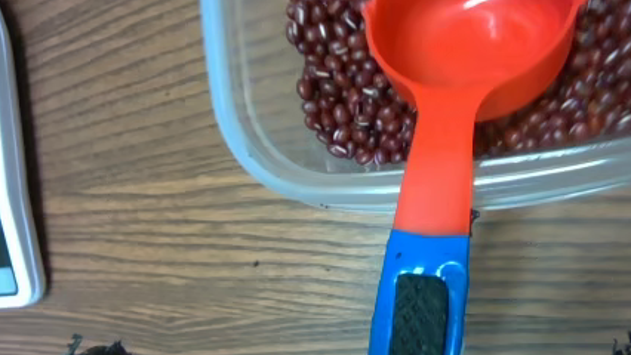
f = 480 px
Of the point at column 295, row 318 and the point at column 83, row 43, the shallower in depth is the point at column 295, row 318.
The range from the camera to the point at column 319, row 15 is 18.4 cm.
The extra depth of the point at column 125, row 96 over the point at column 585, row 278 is 10.1 cm.
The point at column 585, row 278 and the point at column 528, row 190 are 8.0 cm apart.
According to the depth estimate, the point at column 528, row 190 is 12.2 cm from the camera.
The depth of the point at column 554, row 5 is 14.5 cm.
